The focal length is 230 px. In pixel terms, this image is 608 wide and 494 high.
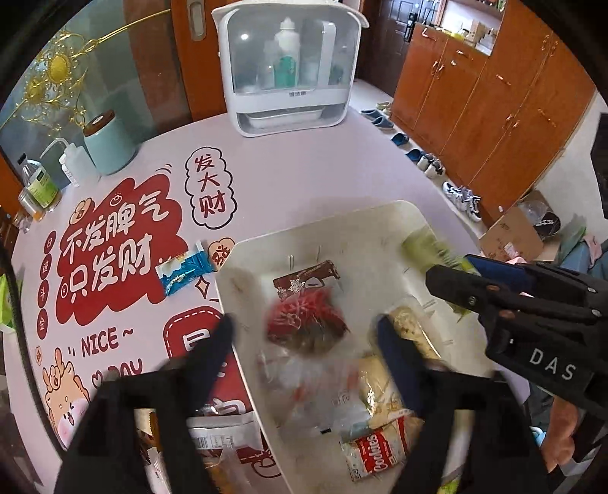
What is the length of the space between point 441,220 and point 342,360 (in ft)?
0.980

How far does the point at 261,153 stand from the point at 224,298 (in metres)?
0.312

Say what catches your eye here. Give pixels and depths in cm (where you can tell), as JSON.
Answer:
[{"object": "white bin", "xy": [243, 262], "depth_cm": 24.8}, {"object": "red snack", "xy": [304, 323]}, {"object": "cookie bag", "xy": [380, 448], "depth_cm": 18.5}, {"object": "pink table", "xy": [304, 167], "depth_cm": 39.5}]

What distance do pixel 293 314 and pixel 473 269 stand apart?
0.643ft

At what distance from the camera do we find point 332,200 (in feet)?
1.189

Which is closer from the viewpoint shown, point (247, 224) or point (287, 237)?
point (287, 237)

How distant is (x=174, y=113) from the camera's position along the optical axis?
45.1cm

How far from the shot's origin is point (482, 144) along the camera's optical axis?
1.075 meters

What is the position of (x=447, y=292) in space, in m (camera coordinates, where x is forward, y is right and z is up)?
(0.107, 0.078, -0.019)

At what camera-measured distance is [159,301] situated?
0.272m

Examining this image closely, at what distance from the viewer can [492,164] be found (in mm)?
1072

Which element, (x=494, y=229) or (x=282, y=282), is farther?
(x=494, y=229)

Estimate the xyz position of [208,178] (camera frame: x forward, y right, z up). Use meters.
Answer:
(0.374, -0.167, 0.141)

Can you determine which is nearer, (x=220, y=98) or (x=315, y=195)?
(x=315, y=195)

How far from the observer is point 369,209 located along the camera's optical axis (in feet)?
0.822

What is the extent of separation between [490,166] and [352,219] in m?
1.570

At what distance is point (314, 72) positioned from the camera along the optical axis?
13.03 inches

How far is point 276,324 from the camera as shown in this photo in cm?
26.3
